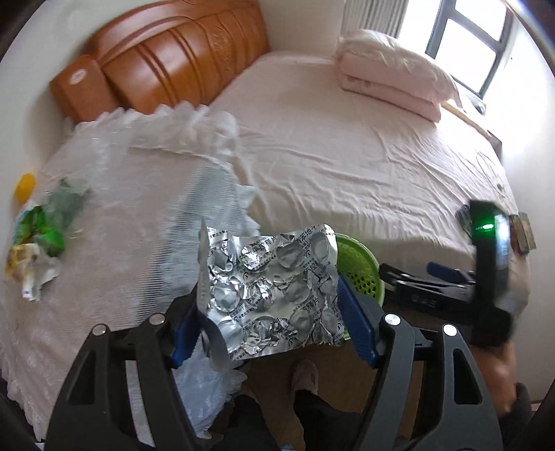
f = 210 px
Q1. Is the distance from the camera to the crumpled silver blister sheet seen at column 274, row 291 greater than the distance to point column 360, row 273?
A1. No.

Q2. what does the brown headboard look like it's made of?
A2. It looks like padded brown leather or imitation leather.

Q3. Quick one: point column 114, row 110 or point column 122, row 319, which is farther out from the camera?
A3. Point column 114, row 110.

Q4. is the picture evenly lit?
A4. No, it's brighter up by the window and darker down near the floor.

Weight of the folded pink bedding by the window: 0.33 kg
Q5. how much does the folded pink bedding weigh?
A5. 0.33 kg

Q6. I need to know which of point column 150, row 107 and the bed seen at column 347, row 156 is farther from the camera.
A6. The bed seen at column 347, row 156.

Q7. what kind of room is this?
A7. It looks like a bedroom with two beds.

